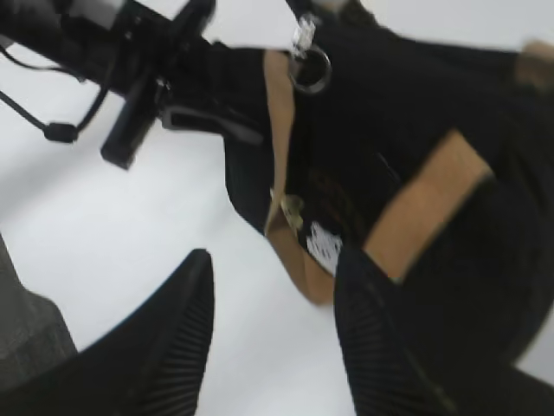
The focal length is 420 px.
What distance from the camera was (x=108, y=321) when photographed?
376 millimetres

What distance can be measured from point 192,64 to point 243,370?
0.24m

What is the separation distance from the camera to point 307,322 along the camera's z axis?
326 millimetres

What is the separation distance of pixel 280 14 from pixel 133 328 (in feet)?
1.84

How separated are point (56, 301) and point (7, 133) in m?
0.28

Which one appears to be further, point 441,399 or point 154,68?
point 154,68

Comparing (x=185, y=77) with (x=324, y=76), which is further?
(x=185, y=77)

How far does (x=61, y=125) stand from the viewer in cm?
34.0

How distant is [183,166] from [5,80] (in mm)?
383

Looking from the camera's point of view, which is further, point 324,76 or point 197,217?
point 197,217

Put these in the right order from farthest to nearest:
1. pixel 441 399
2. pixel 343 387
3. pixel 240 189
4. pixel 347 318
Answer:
pixel 240 189 > pixel 343 387 > pixel 347 318 > pixel 441 399

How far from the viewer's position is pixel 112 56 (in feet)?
1.01

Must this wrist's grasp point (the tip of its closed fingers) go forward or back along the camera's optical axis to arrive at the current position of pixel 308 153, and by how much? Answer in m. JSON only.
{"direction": "forward", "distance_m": 0.162}

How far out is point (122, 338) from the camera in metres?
0.07

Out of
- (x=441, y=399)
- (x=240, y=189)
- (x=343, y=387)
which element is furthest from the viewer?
(x=240, y=189)

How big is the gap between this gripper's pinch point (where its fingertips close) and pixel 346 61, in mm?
168

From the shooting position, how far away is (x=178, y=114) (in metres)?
0.33

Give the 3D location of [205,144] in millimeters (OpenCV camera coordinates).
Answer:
(-80, -52, 460)

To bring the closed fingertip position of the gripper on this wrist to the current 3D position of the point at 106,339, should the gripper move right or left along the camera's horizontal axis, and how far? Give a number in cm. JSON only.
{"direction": "left", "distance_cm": 2.9}

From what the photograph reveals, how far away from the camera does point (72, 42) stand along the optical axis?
304 millimetres

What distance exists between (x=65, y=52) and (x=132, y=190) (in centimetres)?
17.5

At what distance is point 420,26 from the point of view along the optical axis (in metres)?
0.50

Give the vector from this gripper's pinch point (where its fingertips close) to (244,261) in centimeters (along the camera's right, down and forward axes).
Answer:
(-2.9, 3.5, 25.1)

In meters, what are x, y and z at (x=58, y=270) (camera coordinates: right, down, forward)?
(-0.217, 0.077, 0.421)

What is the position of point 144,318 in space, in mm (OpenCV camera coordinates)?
(-26, 24, 82)

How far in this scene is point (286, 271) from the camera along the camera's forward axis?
335 millimetres

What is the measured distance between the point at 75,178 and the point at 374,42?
0.38 meters
